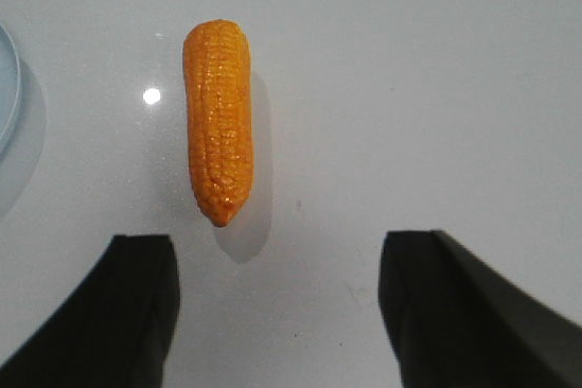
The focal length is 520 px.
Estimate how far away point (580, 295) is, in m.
0.298
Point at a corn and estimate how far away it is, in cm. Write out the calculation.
Pixel: (216, 53)
Edges: (215, 20), (222, 226)
Size in the image = √((222 - 215)² + (226 - 20)²) = 206 px
True size ≈ 13.2 cm
Depth = focal length × true size / size in the image = 520 × 13.2 / 206 = 33.3 cm
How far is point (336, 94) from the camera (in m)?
0.360
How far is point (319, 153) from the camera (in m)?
0.342
